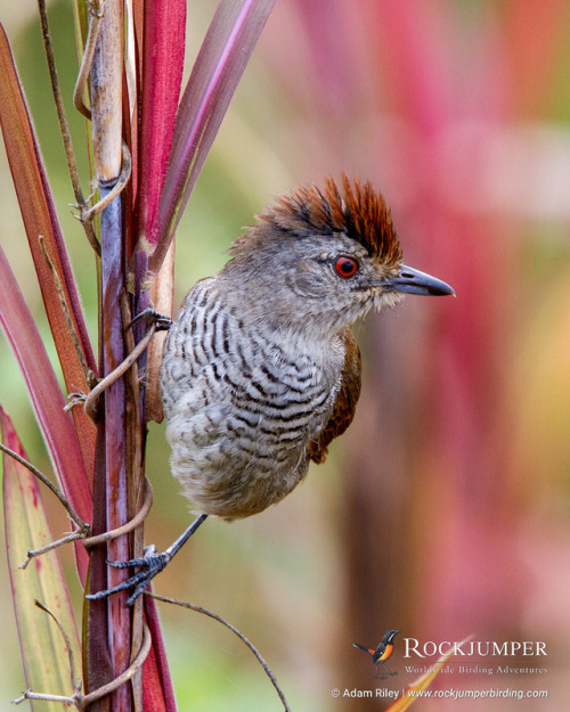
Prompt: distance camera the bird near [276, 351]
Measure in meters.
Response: 0.256 meters

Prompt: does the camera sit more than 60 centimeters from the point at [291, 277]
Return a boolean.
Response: false

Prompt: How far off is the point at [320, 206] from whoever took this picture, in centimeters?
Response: 25.6 centimeters

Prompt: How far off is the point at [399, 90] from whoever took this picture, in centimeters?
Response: 26.6 centimeters

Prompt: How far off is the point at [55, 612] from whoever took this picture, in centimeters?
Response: 21.6 centimeters

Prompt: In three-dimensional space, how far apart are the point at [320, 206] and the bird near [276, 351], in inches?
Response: 1.3 inches

